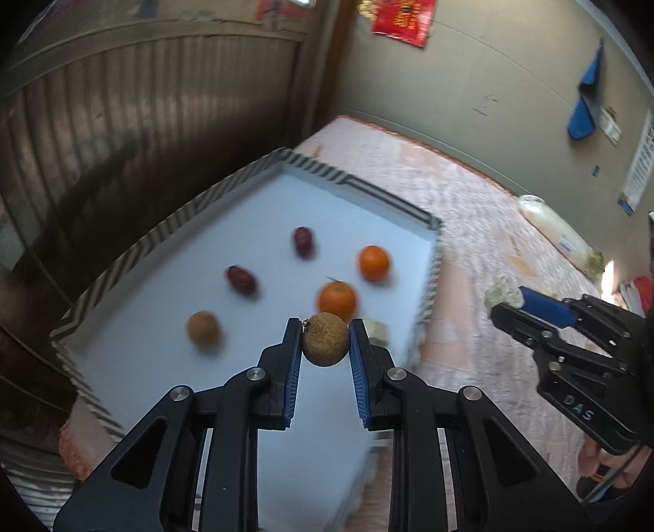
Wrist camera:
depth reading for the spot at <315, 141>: 42 centimetres.
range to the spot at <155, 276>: 18 centimetres.
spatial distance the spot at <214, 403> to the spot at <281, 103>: 62 centimetres.
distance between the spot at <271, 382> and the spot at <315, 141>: 44 centimetres.
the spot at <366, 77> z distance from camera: 61 centimetres.
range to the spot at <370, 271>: 22 centimetres.
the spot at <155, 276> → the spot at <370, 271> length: 19 centimetres.
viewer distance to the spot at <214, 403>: 7 centimetres.
